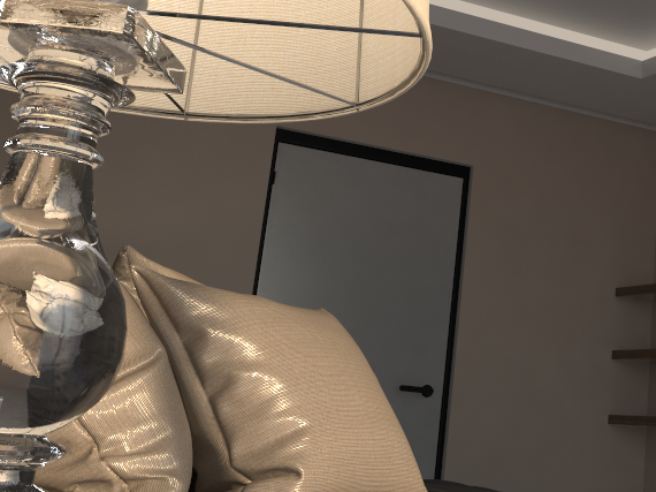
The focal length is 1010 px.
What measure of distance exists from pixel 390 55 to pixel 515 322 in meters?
4.32

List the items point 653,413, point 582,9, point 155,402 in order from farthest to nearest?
point 653,413 → point 582,9 → point 155,402

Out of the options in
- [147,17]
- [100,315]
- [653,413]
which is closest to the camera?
[100,315]

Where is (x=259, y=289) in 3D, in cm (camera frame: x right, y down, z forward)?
(-30, 19, 474)

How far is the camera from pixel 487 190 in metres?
5.05

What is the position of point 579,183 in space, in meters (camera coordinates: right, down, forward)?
(1.31, -0.32, 5.19)

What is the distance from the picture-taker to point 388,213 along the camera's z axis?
4950mm

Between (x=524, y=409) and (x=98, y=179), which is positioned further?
(x=524, y=409)

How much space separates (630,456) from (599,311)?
753 millimetres

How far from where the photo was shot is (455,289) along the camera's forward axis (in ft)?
16.3

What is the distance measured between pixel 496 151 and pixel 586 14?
3.01 ft

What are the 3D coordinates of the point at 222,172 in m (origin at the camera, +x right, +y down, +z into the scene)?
(-0.46, -0.33, 4.71)

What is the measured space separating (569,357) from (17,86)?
182 inches

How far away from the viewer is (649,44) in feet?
15.3

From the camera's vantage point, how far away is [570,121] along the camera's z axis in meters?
5.23

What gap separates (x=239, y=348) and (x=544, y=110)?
3.87 m

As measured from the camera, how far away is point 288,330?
1.71m

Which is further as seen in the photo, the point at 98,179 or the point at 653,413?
the point at 653,413

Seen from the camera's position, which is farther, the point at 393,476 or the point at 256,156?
the point at 256,156

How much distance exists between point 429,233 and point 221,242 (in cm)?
101

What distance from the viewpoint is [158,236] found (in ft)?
15.1

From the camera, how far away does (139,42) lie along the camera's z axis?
0.66 m

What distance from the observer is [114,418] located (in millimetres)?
1525
